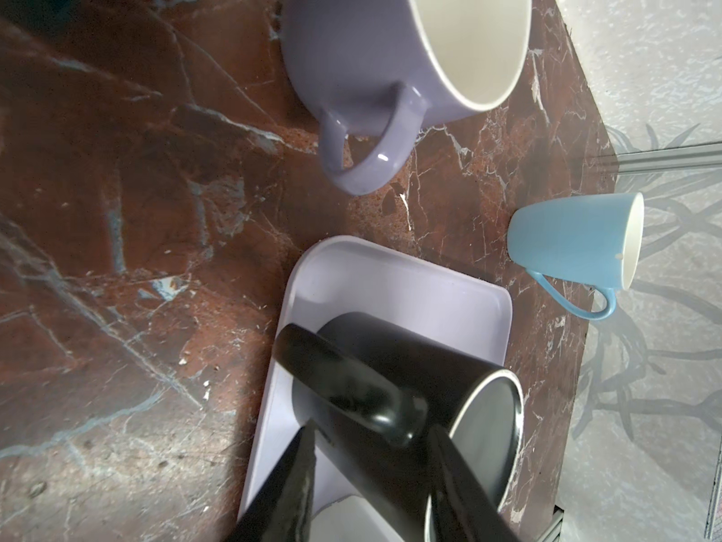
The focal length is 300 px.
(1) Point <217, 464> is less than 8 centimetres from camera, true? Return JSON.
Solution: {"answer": false}
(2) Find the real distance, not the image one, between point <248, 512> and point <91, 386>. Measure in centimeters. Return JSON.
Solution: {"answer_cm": 10.1}
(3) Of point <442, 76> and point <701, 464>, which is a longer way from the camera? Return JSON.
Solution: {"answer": "point <701, 464>"}
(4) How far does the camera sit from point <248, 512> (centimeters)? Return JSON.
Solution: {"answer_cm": 6.4}
